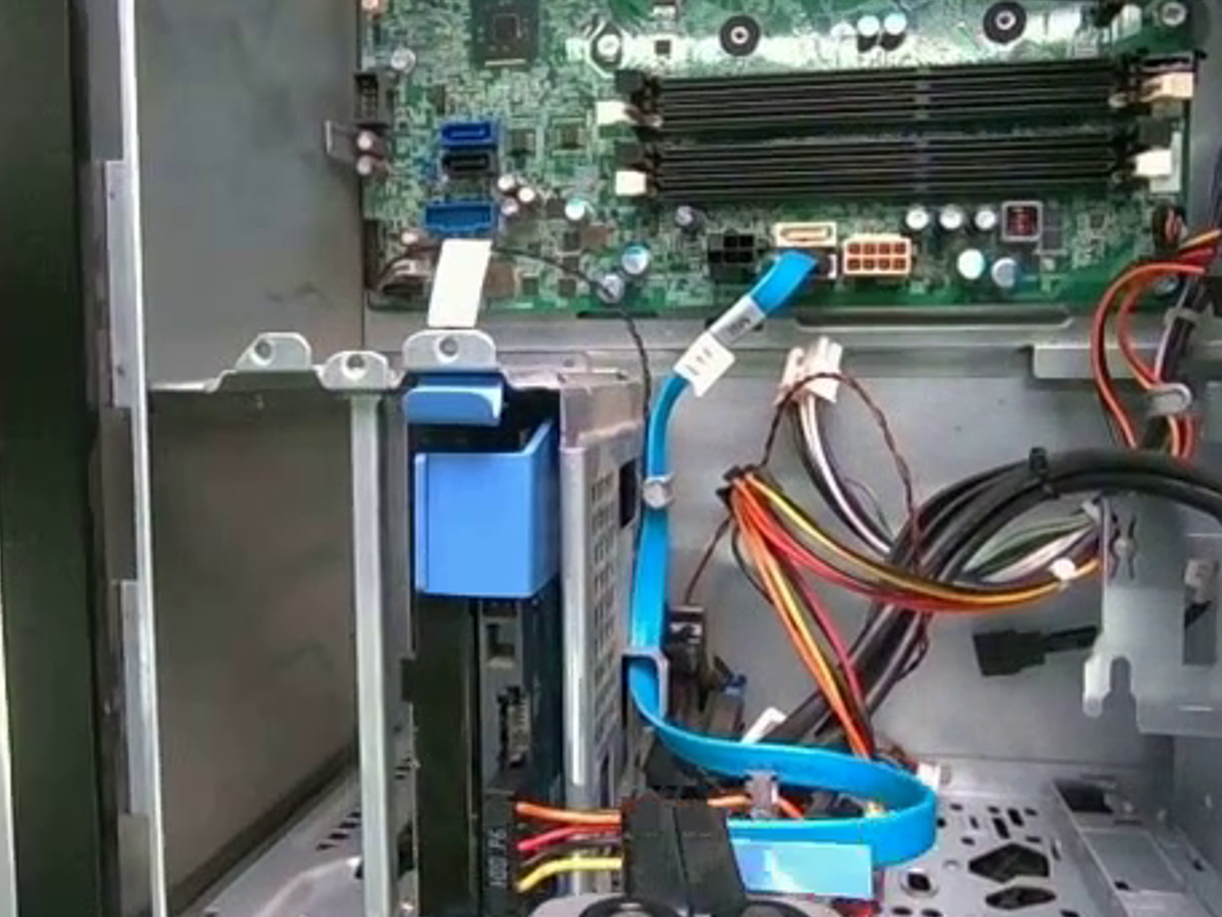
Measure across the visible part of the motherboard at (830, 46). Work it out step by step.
True size ≈ 24.0 cm
Endpoints: (363, 46), (1191, 46)
Size in the image = 1191 − 363 = 828 px
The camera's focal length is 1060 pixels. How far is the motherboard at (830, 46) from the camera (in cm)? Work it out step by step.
Depth = focal length × true size / size in the image = 1060 × 24.0 / 828 = 30.7 cm
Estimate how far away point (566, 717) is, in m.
0.200
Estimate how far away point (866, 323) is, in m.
0.314
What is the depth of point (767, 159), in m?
0.306
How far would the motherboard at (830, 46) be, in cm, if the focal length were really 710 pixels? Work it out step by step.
Depth = focal length × true size / size in the image = 710 × 24.0 / 828 = 20.6 cm
